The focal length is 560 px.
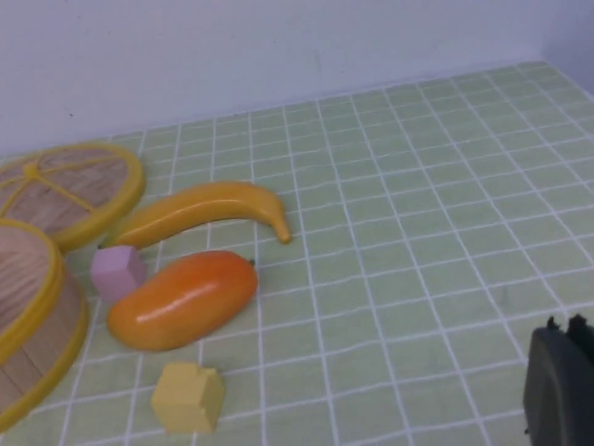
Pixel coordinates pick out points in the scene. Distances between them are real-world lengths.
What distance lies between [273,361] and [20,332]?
0.183m

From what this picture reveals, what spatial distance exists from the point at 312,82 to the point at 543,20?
1.050ft

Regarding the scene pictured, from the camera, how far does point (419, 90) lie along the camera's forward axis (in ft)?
2.487

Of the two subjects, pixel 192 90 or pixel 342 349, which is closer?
pixel 342 349

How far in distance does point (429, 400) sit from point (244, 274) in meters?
0.178

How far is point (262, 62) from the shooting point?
2.462ft

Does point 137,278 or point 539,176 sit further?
point 539,176

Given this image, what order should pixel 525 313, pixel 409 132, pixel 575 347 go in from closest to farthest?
pixel 575 347
pixel 525 313
pixel 409 132

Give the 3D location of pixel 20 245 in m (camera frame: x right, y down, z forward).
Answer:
(-0.259, 0.022, 0.553)

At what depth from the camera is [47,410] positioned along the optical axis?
0.440 m

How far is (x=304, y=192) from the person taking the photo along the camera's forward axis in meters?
0.610

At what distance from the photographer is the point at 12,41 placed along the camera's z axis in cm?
71.0

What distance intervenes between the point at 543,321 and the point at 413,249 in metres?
0.133

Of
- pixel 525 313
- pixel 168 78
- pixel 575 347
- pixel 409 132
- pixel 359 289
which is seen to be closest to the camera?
pixel 575 347

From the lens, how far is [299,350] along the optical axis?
17.36 inches

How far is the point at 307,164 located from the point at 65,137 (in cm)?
36.0

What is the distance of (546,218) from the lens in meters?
0.511

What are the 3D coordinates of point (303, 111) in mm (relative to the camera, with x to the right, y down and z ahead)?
(9, -151, 762)

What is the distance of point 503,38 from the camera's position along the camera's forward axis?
0.749 meters

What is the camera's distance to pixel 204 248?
563 millimetres

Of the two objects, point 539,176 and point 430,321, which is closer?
point 430,321

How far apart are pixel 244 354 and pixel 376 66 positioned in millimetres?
473

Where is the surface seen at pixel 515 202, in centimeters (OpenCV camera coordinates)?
(21.4, -2.0, 53.7)
